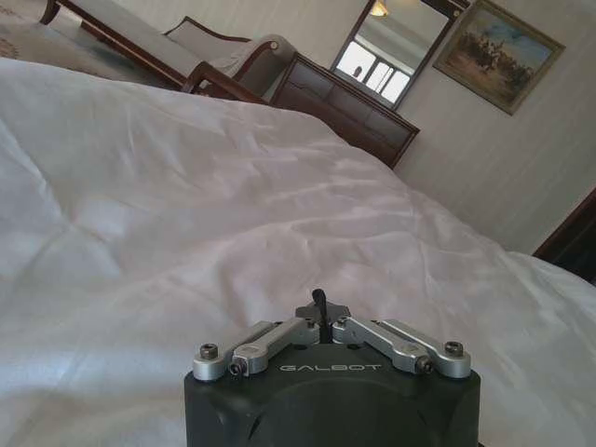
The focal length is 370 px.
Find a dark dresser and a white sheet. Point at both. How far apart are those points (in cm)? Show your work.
Dark dresser: at (309, 88), depth ≈ 291.3 cm
White sheet: at (170, 221), depth ≈ 27.7 cm
Gap across the image ≈ 111.9 cm
Depth gap = 291.3 - 27.7 = 263.6 cm
Distance = √(gap across the image² + depth gap²) = √(111.9² + 263.6²) = 286.4 cm
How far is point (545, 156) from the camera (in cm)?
313.5
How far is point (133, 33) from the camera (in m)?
2.82
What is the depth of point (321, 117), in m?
2.95
